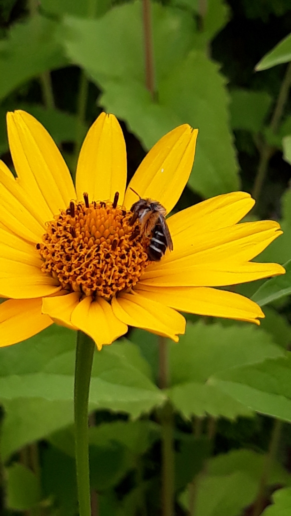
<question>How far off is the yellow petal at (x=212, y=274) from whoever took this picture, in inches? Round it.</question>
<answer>Approximately 6 inches.</answer>
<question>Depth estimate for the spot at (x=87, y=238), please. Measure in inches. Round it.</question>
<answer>Approximately 6 inches.</answer>
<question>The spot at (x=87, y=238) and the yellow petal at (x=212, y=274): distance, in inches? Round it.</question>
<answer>Approximately 1 inch.</answer>
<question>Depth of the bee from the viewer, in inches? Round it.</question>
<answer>Approximately 6 inches.</answer>
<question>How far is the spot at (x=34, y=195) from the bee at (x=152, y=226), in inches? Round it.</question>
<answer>Approximately 1 inch.</answer>
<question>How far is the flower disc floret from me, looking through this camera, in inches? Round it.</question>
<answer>Approximately 6 inches.</answer>
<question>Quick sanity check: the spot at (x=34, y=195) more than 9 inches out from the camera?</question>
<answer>No.</answer>
